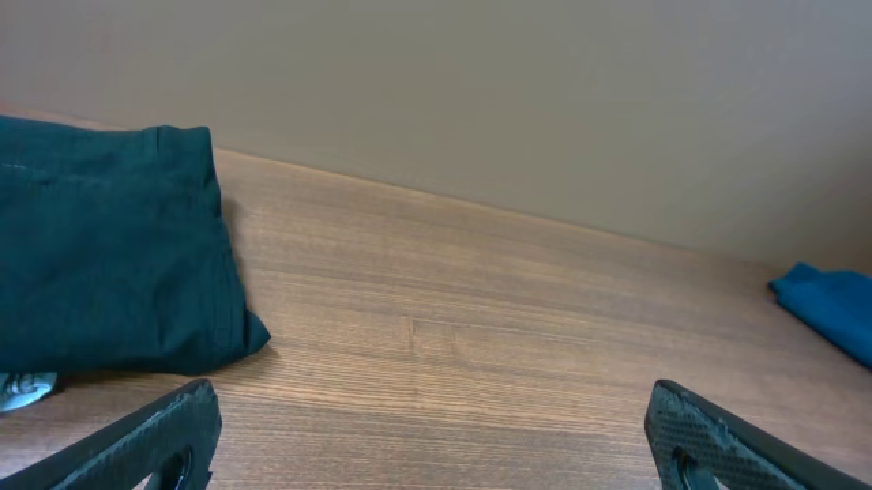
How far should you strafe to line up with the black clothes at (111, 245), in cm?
Roughly 19.9 cm left.
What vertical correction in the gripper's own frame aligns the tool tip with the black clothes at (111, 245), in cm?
You'd move 4.6 cm down.
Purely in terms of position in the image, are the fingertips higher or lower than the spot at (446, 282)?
The fingertips are lower in the image.
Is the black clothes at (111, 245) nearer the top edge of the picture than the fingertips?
Yes.
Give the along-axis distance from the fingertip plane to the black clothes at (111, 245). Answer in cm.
About 17.0 cm, forward only.
